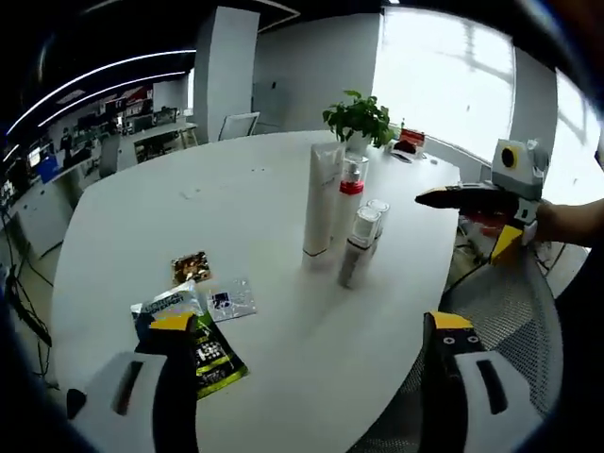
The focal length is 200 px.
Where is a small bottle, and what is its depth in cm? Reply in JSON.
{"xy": [357, 255], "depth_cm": 24.2}
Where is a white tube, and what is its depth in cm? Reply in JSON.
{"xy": [326, 155], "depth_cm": 20.9}
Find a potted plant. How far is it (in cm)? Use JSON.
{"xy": [360, 123], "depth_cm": 88.0}
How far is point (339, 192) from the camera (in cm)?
26.7
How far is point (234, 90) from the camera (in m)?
2.309
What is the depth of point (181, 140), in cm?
256.0
